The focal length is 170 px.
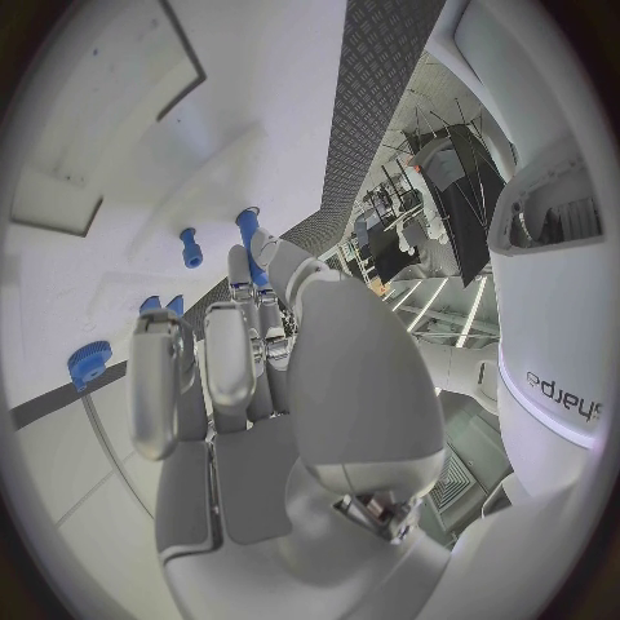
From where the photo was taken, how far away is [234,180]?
0.094 meters

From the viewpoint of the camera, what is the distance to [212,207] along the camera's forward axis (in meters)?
0.100

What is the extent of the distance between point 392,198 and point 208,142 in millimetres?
2653

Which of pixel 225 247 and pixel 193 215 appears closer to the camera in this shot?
pixel 193 215

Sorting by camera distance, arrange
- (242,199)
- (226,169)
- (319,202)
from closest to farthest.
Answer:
(226,169), (242,199), (319,202)

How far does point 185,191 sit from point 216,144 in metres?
0.028

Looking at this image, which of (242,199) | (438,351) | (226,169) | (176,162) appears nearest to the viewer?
(176,162)

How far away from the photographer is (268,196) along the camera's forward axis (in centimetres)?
13.3

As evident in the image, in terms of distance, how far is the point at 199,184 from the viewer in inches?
3.04

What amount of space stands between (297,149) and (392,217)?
2.478 metres

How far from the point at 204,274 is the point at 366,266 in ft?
11.304

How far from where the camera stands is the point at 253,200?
12.5 cm

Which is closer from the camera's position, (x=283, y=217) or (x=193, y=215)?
(x=193, y=215)

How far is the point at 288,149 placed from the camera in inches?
3.85

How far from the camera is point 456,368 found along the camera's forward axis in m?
0.299

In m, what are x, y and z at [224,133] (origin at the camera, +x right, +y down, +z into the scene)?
(-0.038, -0.068, 0.062)

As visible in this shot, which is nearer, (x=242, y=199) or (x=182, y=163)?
(x=182, y=163)

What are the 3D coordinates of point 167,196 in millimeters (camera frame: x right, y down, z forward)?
(-72, -47, 67)

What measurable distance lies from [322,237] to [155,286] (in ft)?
1.110

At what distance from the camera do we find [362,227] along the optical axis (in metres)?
1.749

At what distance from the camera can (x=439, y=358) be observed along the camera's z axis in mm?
335

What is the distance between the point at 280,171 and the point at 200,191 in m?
0.060

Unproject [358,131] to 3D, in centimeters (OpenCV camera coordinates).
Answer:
(4.8, -12.6, 11.8)
